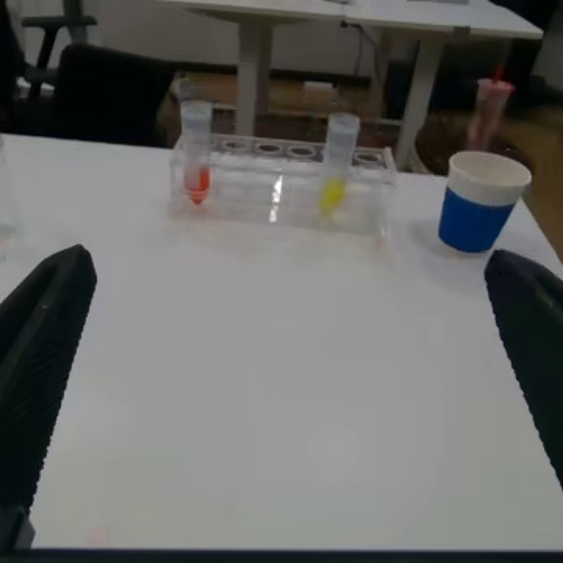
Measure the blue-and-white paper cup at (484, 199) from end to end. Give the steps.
Physical size ≈ 10.3 cm
Endpoints: (476, 252), (493, 153)
Apparent size = √((493 - 476)² + (252 - 153)²) = 100 px
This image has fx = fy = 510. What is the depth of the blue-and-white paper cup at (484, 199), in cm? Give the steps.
Depth = focal length · physical size / apparent size = 510 · 10.3 / 100 = 52.5 cm
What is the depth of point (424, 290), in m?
0.495
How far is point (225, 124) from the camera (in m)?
2.669
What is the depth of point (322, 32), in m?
3.169
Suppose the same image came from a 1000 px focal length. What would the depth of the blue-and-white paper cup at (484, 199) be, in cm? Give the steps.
Depth = focal length · physical size / apparent size = 1000 · 10.3 / 100 = 103.0 cm
